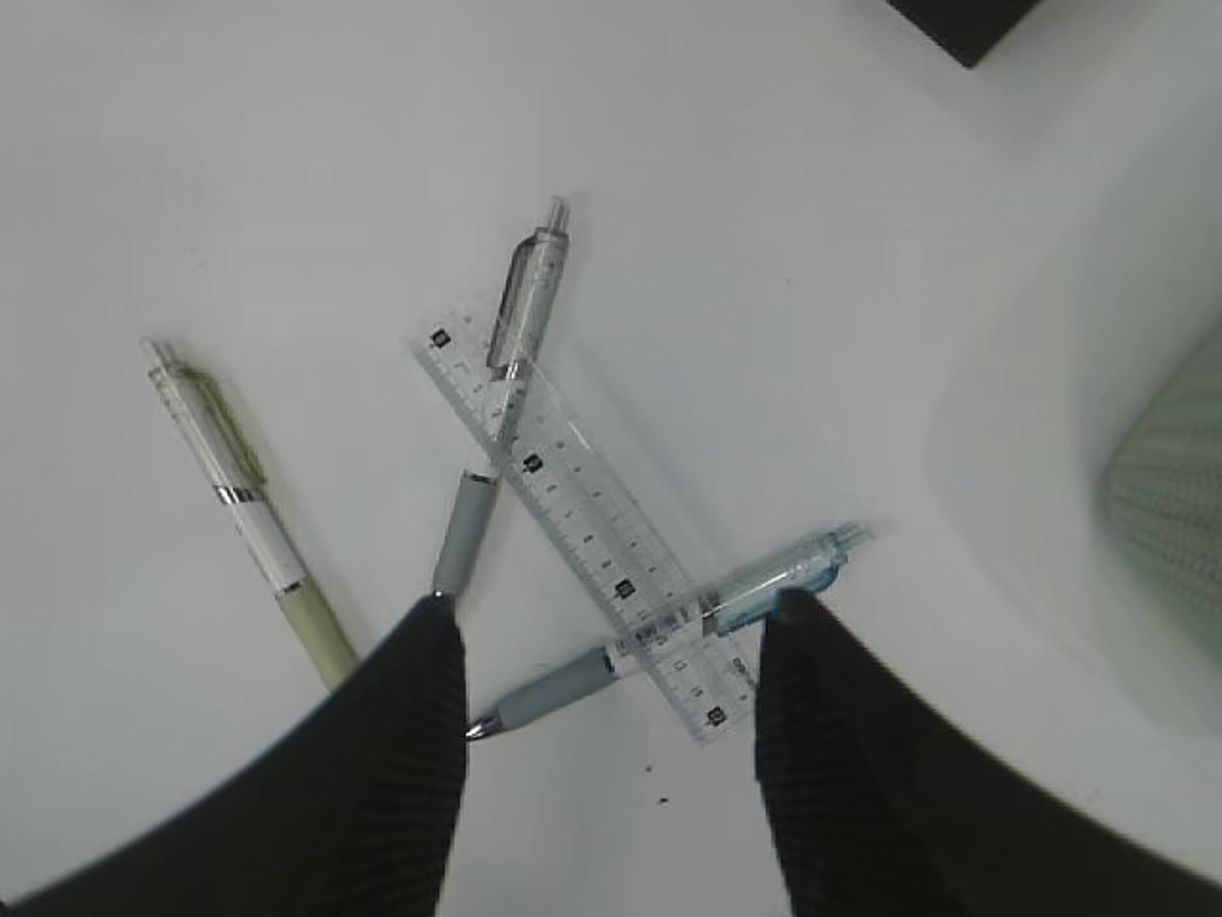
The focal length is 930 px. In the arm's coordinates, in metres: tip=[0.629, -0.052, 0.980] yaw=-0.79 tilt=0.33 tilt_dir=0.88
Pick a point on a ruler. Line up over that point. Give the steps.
Ruler: at (573, 505)
Where the gripper would land: (614, 444)
Offset right in the image ≈ -0.013 m
Offset up in the image ≈ -0.019 m
Image right, in the arm's axes = (cos(yaw), sin(yaw)) = (cos(-0.79), sin(-0.79)) = (0.704, -0.710)
Image up, in the arm's axes = (-sin(yaw), cos(yaw)) = (0.710, 0.704)
Move = offset right · image right + offset up · image up = -0.013 · (0.704, -0.710) + (-0.019) · (0.710, 0.704) = (-0.023, -0.004) m
Target = tip + move = (0.629, -0.052) + (-0.023, -0.004) = (0.606, -0.056) m
Length of the move = √((-0.023)² + (-0.004)²) = 0.023 m
Lined up before the move (within 0.02 m)? 0.023 ≥ 0.02, so no
